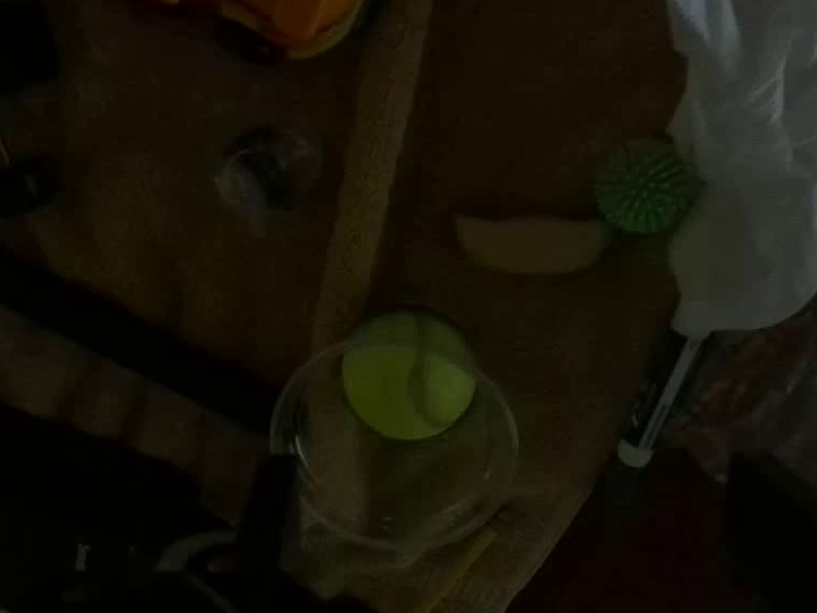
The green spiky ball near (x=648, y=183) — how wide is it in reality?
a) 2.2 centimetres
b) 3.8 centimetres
b)
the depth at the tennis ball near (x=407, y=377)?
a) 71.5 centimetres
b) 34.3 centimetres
b)
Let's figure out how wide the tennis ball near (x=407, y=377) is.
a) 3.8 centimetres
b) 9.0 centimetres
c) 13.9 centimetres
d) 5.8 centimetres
d)
